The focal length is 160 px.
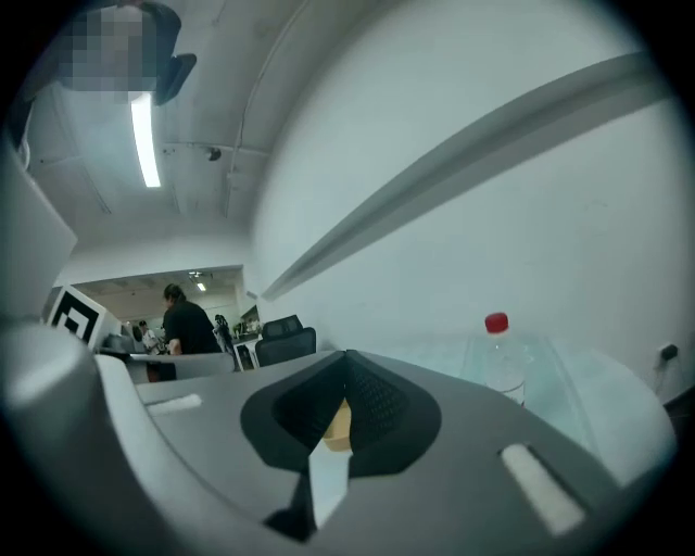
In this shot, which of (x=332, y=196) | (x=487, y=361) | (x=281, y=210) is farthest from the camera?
(x=281, y=210)

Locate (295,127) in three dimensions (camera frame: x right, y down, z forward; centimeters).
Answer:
(-49.4, -139.4, 120.4)

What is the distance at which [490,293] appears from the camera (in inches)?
20.98

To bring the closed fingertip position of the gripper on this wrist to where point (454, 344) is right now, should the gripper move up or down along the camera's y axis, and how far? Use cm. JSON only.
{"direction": "down", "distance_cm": 23.2}

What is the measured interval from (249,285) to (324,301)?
207.1cm

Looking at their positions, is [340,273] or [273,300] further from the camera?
[273,300]

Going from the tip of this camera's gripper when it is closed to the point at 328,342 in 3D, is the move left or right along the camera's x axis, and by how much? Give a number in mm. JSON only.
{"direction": "left", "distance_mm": 178}

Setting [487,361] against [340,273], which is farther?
[340,273]

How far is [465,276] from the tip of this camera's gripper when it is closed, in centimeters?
70.7

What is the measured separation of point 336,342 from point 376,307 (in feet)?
2.03

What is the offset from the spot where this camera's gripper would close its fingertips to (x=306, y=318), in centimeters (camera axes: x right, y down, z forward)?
(-44.5, 42.9, 162.5)

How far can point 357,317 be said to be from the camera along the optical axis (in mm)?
1132

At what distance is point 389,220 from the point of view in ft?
2.81

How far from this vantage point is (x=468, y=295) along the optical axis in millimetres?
600

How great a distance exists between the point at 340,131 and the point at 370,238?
2.285 ft

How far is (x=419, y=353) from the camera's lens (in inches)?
24.30

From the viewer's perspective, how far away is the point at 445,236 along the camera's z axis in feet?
2.12

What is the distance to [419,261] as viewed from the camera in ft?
2.48

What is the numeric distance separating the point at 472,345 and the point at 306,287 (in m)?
1.45

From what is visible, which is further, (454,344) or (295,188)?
(295,188)

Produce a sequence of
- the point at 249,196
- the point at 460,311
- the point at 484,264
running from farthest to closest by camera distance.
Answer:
the point at 249,196
the point at 460,311
the point at 484,264

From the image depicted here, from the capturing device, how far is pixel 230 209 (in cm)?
244.4

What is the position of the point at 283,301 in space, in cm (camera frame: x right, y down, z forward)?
(-89.0, 37.0, 217.4)

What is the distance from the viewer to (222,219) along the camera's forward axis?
2569 millimetres

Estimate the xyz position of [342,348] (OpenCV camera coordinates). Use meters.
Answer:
(-0.047, 0.623, 1.321)

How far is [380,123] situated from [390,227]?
0.54 metres

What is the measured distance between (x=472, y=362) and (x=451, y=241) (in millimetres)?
480
